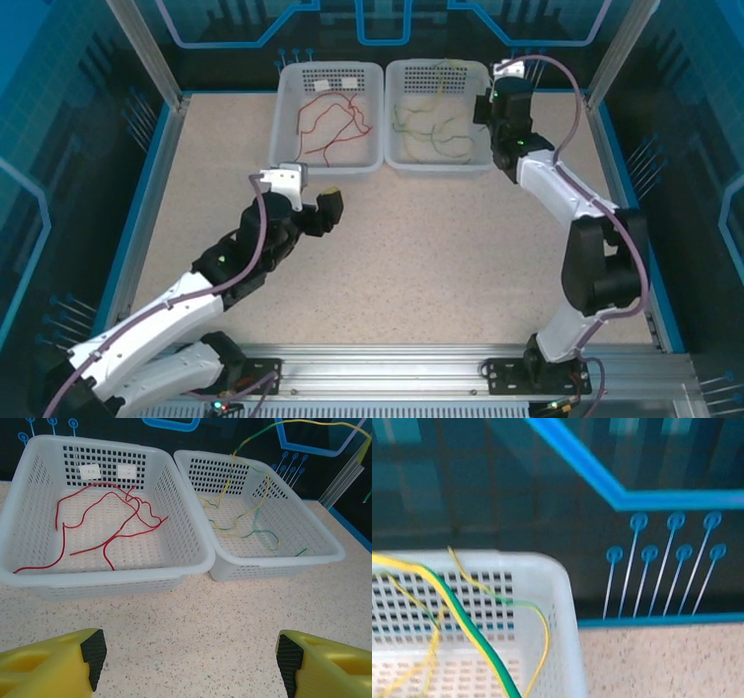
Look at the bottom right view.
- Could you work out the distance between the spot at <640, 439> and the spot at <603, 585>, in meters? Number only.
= 0.160
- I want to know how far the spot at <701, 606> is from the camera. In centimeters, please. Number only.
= 46.0
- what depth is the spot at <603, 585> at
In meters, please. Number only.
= 0.423
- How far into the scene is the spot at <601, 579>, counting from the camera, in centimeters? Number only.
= 41.7
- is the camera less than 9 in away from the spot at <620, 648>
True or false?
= False
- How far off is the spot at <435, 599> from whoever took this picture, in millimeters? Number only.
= 364
